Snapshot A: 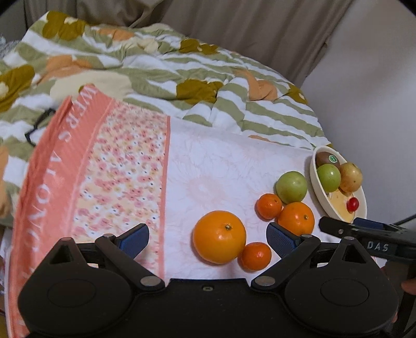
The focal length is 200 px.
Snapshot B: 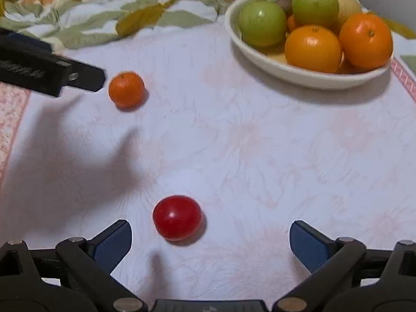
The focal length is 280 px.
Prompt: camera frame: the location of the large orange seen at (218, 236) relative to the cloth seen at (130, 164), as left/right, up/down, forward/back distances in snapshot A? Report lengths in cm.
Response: 11.3 centimetres right, 7.6 centimetres down and 5.4 centimetres back

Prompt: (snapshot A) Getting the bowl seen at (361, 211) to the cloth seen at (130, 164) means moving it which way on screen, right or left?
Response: left

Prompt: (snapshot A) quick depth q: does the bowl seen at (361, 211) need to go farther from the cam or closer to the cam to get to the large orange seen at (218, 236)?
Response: closer

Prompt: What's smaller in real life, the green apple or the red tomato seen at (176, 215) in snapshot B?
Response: the red tomato

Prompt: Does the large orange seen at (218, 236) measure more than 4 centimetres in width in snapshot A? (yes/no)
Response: yes

